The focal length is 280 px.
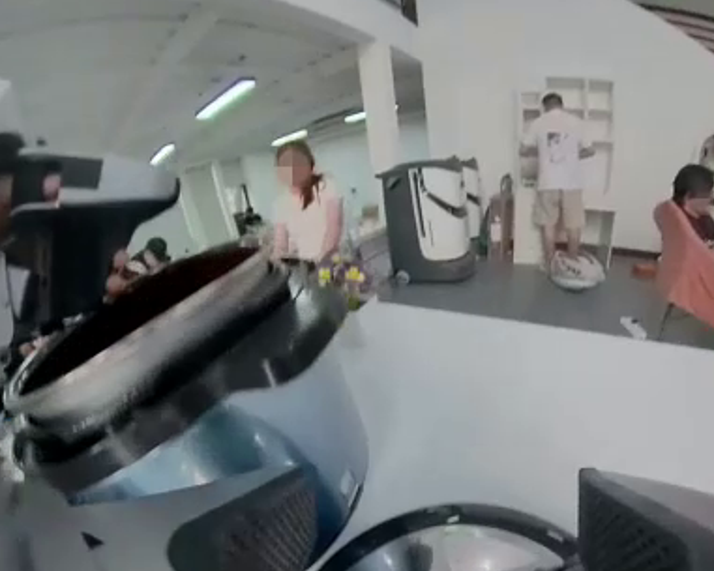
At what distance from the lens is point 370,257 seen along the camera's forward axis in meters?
2.84

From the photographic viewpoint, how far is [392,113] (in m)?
2.79

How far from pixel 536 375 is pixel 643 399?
137 millimetres

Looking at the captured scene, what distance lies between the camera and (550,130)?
6.663 feet

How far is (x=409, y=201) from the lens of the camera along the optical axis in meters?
2.38

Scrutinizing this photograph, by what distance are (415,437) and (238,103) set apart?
5.45 m

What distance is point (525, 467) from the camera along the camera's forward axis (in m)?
0.19

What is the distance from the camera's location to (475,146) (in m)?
3.04

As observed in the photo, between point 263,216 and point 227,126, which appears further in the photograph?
point 263,216

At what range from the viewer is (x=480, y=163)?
10.018 ft

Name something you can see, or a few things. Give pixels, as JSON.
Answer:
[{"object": "cooker", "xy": [178, 356]}]

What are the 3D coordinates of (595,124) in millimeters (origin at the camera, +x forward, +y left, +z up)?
(2057, -2211, 1776)

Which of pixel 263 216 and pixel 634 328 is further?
pixel 263 216

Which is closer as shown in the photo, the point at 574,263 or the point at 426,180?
the point at 574,263

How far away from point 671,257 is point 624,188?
1775mm

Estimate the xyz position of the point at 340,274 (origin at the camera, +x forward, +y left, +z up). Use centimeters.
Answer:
(42.3, 2.5, 1.6)

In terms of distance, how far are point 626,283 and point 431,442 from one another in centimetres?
274.1

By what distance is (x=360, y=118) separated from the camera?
592.9cm
